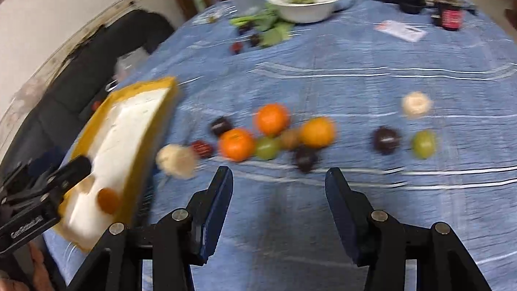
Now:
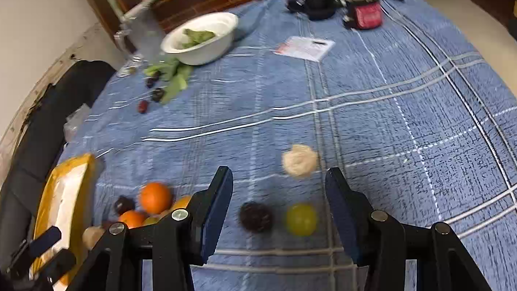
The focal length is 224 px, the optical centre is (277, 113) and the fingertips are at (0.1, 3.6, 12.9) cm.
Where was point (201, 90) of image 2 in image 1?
[310, 42]
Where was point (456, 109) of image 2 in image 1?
[515, 98]
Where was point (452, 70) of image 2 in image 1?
[512, 72]
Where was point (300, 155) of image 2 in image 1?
[420, 99]
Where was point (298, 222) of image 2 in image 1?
[424, 146]
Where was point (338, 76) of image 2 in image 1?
[433, 56]
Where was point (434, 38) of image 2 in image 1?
[501, 47]
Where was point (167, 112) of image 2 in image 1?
[274, 53]
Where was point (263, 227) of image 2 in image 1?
[390, 150]
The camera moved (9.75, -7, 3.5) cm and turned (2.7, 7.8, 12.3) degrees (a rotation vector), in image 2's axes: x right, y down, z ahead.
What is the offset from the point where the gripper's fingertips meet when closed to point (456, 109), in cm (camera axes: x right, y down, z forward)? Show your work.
Same point in image 1: (515, 98)
Lens distortion: too large to triangulate
Depth by eye ~ 16.8 cm
Right of the camera ~ 17.7 cm
Down from the camera ~ -0.4 cm
Offset = (right, down, depth) - fingertips = (17.7, -0.4, 16.8) - (0.1, 3.6, 12.9) = (17.6, -4.0, 3.9) cm
Between the fingers? no
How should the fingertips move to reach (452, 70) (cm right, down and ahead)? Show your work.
Same point in image 1: (512, 72)
Lens distortion: too large to triangulate
Depth by eye ~ 19.1 cm
Right of the camera ~ 19.6 cm
Down from the camera ~ -4.8 cm
Offset = (right, down, depth) - fingertips = (19.6, -4.8, 19.1) - (0.1, 3.6, 12.9) = (19.5, -8.4, 6.2) cm
Between the fingers? no
